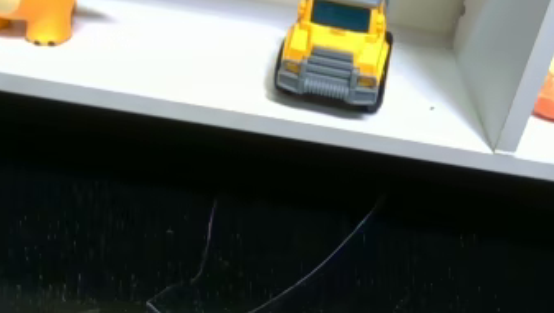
Camera-to-yellow toy truck at (337,32) range (cm)?
Answer: Approx. 28.9 cm.
Which of the point at (398,2) or the point at (110,28) is the shorter distance from the camera?
Answer: The point at (110,28).
Give me the depth of the point at (433,274). Use cm.
Answer: Approx. 33.1 cm.
i need the depth for the point at (464,246)
Use cm.
Answer: Approx. 35.9 cm.
Tell me how far into the scene the point at (461,89) sits, measured from the camera. Use cm.
Answer: Approx. 35.8 cm.
Depth estimate for the point at (362,277), please. Use cm.
Answer: Approx. 32.4 cm.
For the log: distance between the yellow toy truck at (337,32) and the point at (398,2) (cm)?
Answer: Approx. 18.1 cm.
